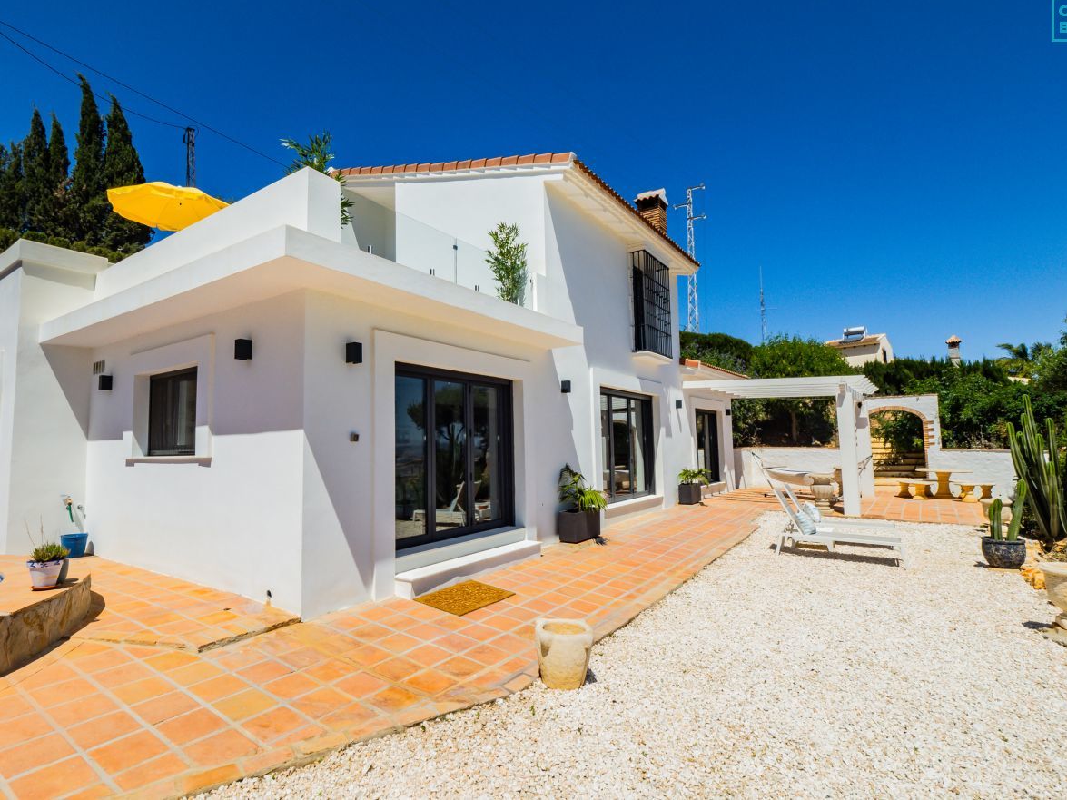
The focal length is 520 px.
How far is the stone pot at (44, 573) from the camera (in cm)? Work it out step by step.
Opposite edges: (28, 571), (65, 571)
True size ≈ 34.1 cm
Size in pixels = 65 - 28 = 37 px
Depth = focal length × true size / size in pixels = 520 × 34.1 / 37 = 479.2 cm
